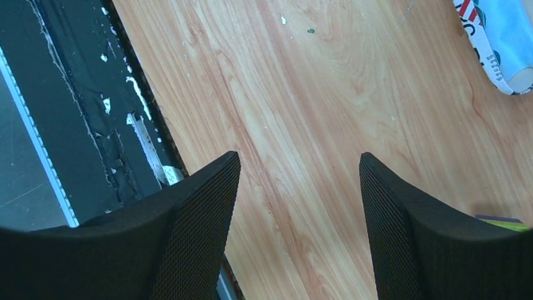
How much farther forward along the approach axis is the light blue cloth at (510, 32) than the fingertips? Approximately 12.2cm
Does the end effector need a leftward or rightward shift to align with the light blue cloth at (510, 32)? Right
